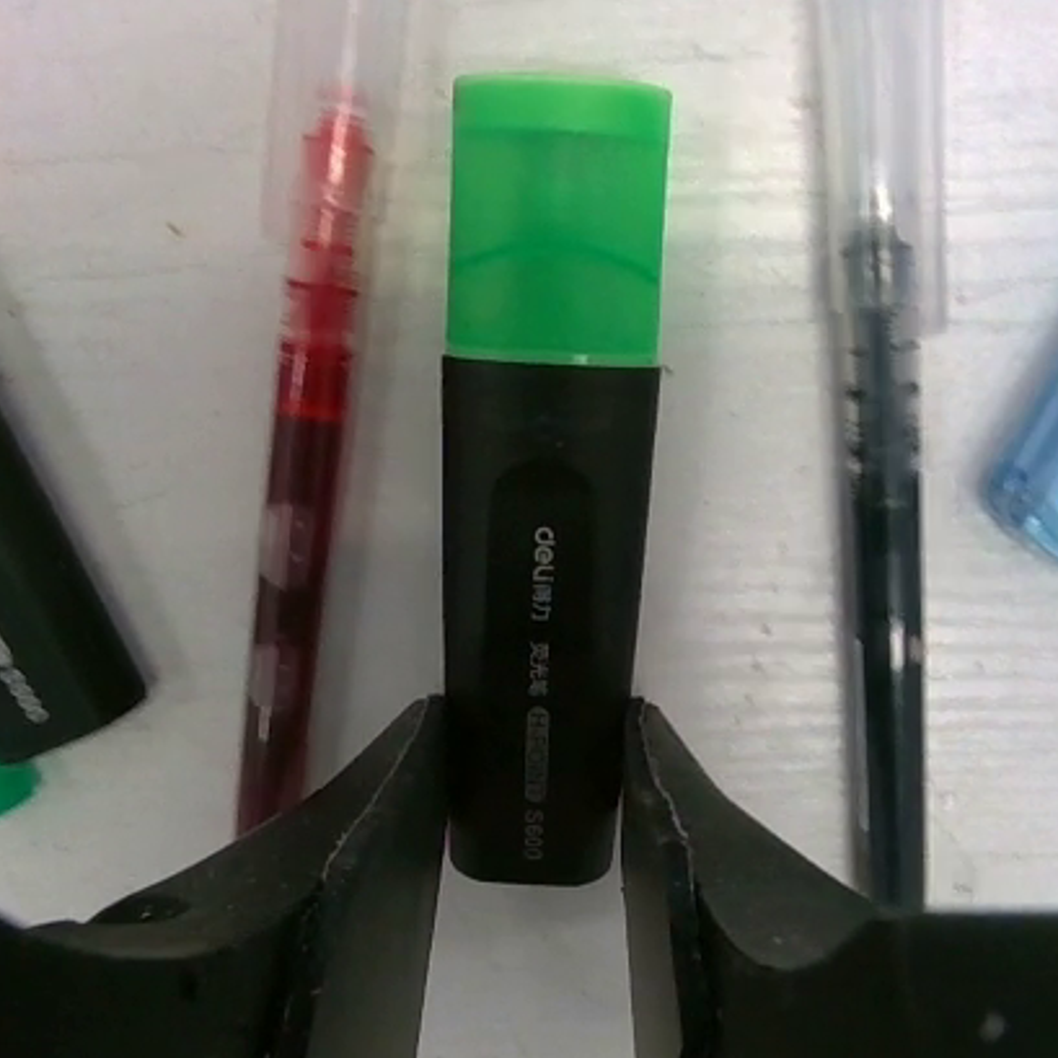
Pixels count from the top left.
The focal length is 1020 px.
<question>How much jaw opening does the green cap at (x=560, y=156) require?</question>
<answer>The green cap at (x=560, y=156): about 0.025 metres.</answer>
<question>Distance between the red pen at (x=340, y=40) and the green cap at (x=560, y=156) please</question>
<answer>About 0.036 metres, straight-line.</answer>
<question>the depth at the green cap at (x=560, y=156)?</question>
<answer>0.114 metres.</answer>
